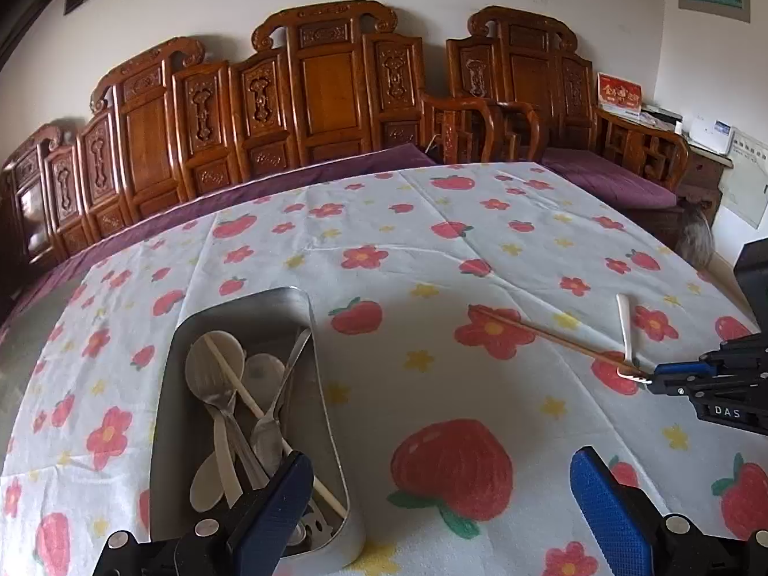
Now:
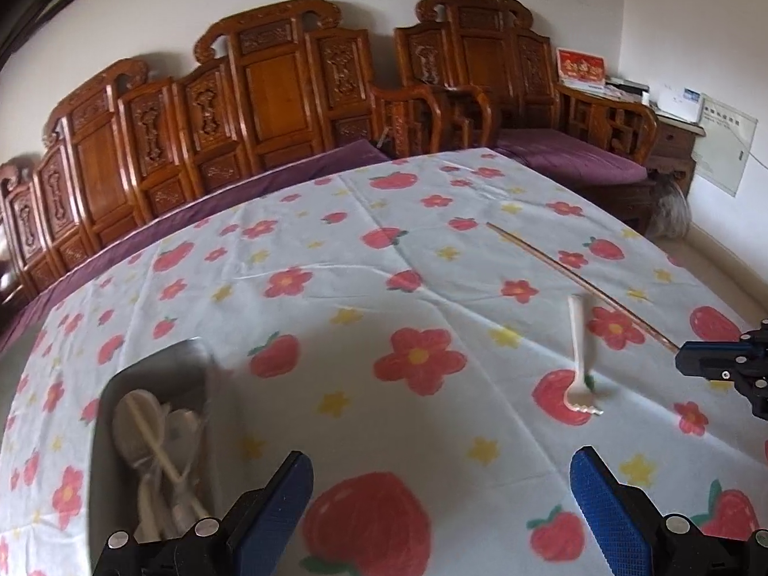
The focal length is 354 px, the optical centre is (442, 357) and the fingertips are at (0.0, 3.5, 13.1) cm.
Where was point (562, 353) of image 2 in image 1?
[613, 338]
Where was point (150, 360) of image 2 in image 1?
[233, 304]
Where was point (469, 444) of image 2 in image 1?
[542, 402]
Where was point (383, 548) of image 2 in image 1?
[469, 484]
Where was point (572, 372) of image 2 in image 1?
[622, 353]
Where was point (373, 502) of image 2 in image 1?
[459, 444]
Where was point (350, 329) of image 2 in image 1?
[429, 301]
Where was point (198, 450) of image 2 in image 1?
[284, 391]
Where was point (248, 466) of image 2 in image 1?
[333, 409]
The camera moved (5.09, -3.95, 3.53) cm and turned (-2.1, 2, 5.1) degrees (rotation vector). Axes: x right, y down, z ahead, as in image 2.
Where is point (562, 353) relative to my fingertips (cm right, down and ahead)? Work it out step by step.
In image 1: (613, 338)
Lens distortion: too large to triangulate
Estimated depth ≈ 27.8 cm
Right of the camera ≈ 9.8 cm
Down from the camera ≈ -0.3 cm
From the fingertips = (right, down, depth) - fingertips = (9.8, -0.3, 27.8) - (0.0, 3.5, 13.1) = (9.8, -3.8, 14.7) cm
Between the fingers? no
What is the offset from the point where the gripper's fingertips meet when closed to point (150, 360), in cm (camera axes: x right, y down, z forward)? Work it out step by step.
In image 1: (233, 304)
Lens distortion: too large to triangulate
Estimated depth ≈ 21.2 cm
Right of the camera ≈ -23.4 cm
Down from the camera ≈ 0.2 cm
From the fingertips = (right, down, depth) - fingertips = (-23.4, 0.2, 21.2) - (0.0, 3.5, 13.1) = (-23.4, -3.3, 8.1) cm
Between the fingers? no
